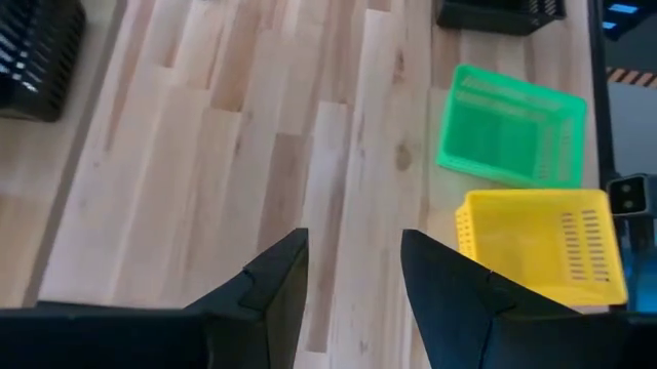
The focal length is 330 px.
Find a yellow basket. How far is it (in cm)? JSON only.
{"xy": [537, 234], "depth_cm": 38.9}
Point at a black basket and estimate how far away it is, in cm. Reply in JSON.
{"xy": [511, 16], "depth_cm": 41.7}
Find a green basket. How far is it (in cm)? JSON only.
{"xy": [514, 122], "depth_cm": 41.9}
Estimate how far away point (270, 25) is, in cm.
42.5
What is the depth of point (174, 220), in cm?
36.0
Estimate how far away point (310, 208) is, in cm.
37.7
